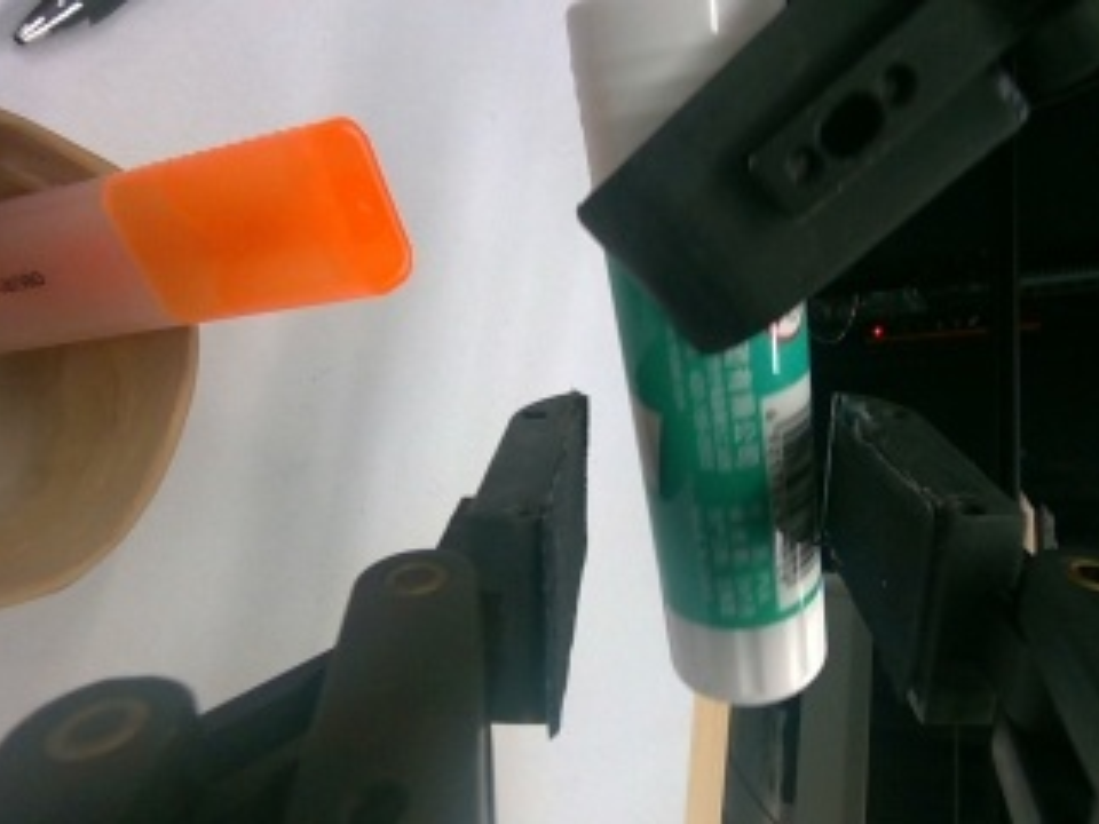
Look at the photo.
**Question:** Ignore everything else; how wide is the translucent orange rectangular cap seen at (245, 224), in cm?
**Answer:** Probably around 2.3 cm.

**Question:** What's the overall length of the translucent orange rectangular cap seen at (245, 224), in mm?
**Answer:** close to 39 mm

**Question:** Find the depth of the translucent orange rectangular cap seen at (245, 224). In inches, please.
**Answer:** Close to 4.0 in.

